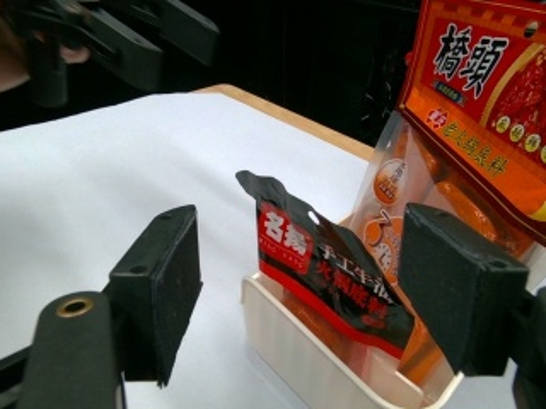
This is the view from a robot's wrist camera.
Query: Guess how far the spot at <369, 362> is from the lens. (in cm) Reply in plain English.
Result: I'd estimate 21.7 cm.
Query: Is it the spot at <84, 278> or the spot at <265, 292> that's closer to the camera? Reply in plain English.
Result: The closer one is the spot at <265, 292>.
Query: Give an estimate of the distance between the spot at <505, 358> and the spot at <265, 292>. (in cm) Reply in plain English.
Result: My estimate is 16.3 cm.
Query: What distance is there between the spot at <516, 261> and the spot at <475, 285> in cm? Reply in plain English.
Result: About 0.9 cm.
